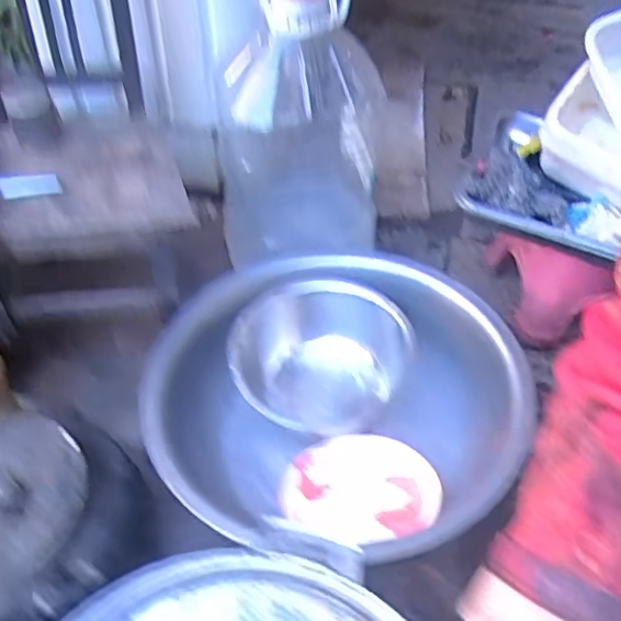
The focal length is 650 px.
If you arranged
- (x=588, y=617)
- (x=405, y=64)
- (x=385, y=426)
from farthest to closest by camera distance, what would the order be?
1. (x=405, y=64)
2. (x=385, y=426)
3. (x=588, y=617)

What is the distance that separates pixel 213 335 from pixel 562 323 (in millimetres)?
536

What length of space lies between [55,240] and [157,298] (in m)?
0.176

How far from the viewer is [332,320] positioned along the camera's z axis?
1.056 m

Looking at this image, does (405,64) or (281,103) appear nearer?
(281,103)

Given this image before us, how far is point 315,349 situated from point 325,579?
479 mm

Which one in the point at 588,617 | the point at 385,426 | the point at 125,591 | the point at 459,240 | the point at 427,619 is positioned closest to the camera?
the point at 588,617

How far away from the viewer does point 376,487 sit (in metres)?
0.882

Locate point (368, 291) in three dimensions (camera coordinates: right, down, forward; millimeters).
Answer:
(88, -29, 996)

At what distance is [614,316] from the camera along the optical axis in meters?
0.309

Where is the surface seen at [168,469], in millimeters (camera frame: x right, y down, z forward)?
(-166, 186, 761)

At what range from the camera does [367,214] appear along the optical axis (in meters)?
1.095

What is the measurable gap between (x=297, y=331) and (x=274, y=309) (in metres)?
0.071

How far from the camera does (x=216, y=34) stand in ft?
3.544

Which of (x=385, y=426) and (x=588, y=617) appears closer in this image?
(x=588, y=617)

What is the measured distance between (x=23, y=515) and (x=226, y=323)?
1.215ft

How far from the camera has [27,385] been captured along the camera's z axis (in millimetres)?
965

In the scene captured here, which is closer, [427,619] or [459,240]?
[427,619]

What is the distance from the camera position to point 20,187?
86.9 centimetres

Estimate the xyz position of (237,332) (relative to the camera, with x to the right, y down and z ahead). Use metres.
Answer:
(-0.107, 0.033, 0.953)

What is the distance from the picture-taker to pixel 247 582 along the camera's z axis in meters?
0.657

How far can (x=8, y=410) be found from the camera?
0.969 meters

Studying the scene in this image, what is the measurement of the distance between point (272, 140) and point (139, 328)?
13.36 inches
